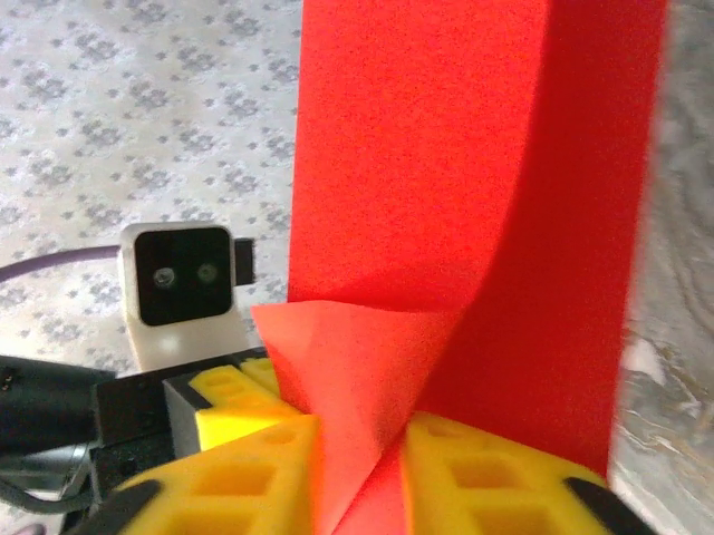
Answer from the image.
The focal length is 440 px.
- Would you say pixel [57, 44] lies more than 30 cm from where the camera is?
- Yes.
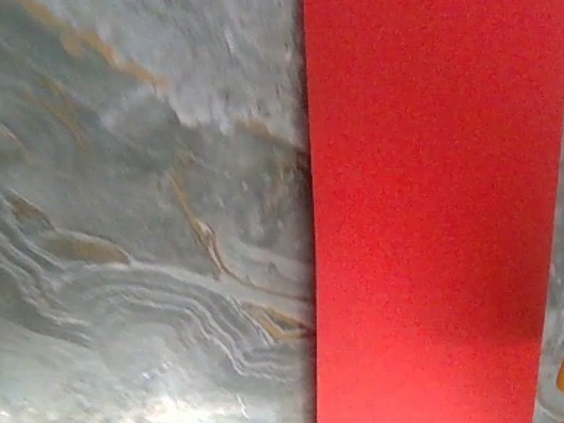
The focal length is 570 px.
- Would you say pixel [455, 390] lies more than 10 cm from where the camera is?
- Yes.
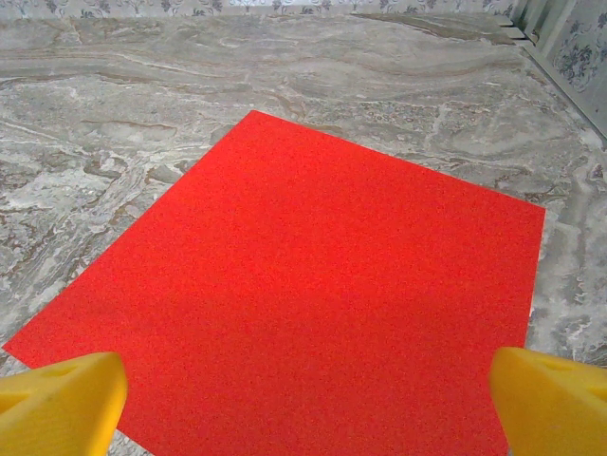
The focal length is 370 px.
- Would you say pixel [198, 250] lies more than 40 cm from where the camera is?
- No.
